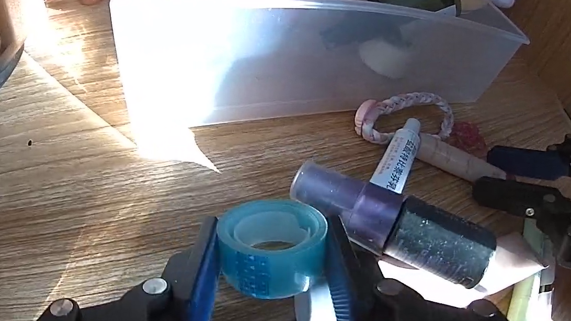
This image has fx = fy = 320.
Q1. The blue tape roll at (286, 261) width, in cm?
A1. 3 centimeters.

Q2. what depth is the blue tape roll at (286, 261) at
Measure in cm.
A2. 9 centimeters.

